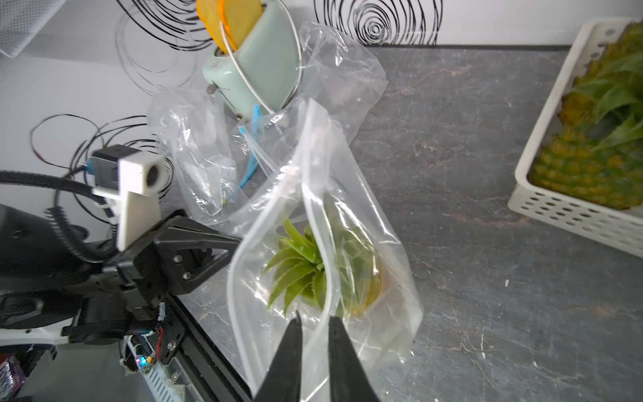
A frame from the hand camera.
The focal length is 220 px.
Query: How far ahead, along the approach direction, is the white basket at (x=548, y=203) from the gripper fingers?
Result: 172 millimetres
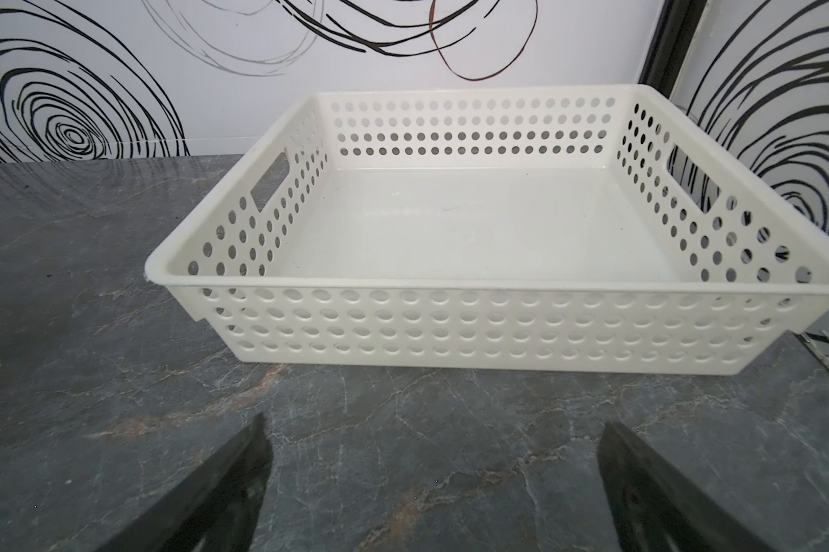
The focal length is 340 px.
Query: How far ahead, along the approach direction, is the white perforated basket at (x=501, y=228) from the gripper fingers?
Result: 220 millimetres
